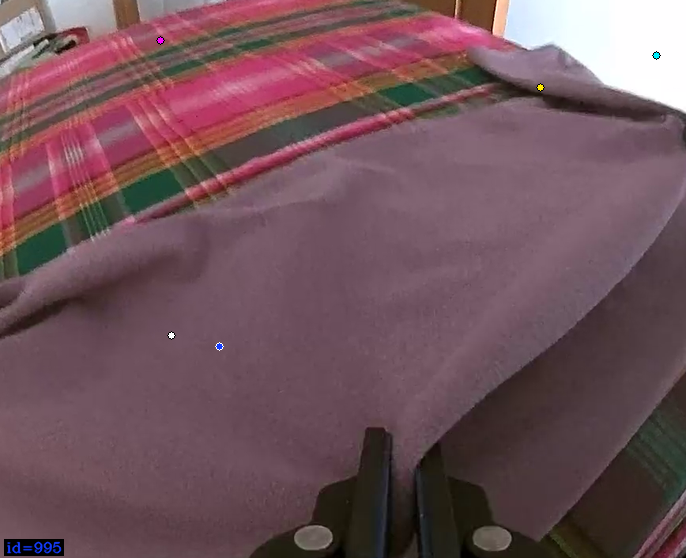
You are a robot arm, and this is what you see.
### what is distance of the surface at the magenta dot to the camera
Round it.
About 52 centimetres.

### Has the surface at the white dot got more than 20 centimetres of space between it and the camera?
No.

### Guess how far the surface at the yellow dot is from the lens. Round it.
About 34 centimetres.

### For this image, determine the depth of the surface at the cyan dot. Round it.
About 94 centimetres.

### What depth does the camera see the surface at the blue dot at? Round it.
About 17 centimetres.

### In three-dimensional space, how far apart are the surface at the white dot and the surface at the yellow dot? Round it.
About 32 centimetres.

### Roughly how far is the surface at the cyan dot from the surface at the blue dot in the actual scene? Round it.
About 126 centimetres.

